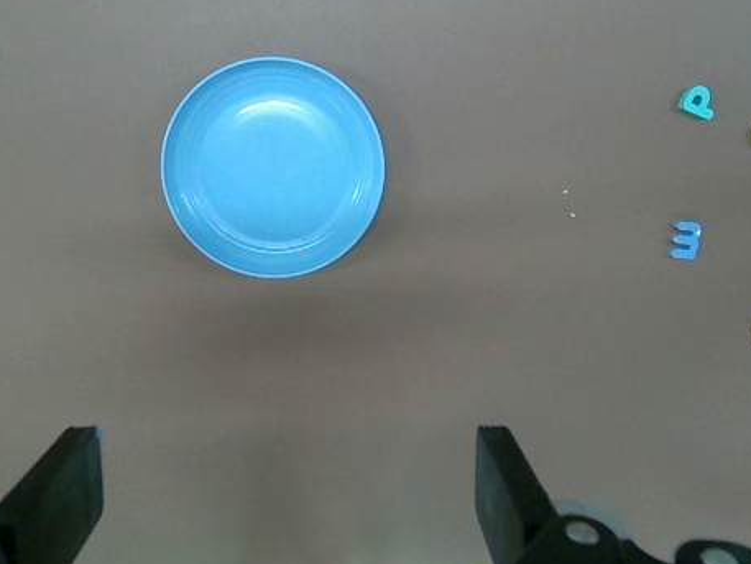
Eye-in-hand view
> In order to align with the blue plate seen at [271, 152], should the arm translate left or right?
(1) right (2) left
(2)
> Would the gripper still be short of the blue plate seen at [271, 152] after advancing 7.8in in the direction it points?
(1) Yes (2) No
(1)
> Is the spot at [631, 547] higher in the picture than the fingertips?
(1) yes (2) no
(2)
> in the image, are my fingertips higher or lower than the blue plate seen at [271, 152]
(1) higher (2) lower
(2)
